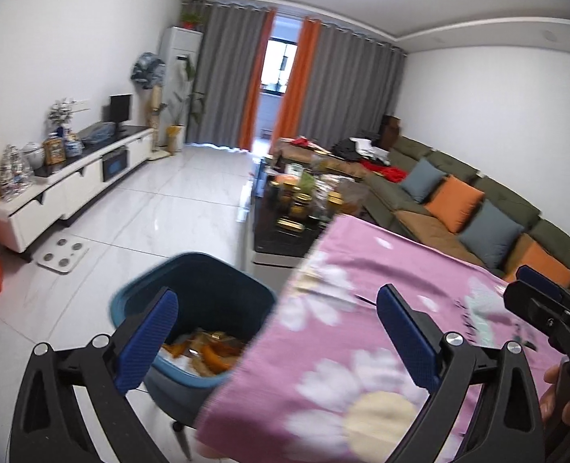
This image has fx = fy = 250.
<question>The point at (77, 211) further away than the point at (311, 396)? Return JSON.</question>
<answer>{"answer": true}</answer>
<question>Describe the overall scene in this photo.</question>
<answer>This is a bright living room with white walls, a shiny tiled floor and tall curtains at the back. A sofa and a dark coffee table stand on the right, and a low white cabinet runs along the left wall. In the foreground, a dark bin sits beside a table with a pink floral tablecloth, with parts of the gripper in view.</answer>
<question>Who's closer to the camera, the teal trash bin @ (194, 300) or the dark coffee table @ (285, 235)? Return JSON.</question>
<answer>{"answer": "teal trash bin"}</answer>
<question>Report the depth value at the white TV cabinet @ (65, 187). Report lengths in cm. Return JSON.</question>
<answer>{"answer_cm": 113}</answer>
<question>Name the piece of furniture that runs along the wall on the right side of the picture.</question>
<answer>It is a sofa with several cushions on it.</answer>
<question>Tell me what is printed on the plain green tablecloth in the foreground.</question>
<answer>The tablecloth is actually pink, and it is printed with large white flowers.</answer>
<question>Depth estimate for the point at (218, 29), please. Report lengths in cm. Return JSON.</question>
<answer>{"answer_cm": 267}</answer>
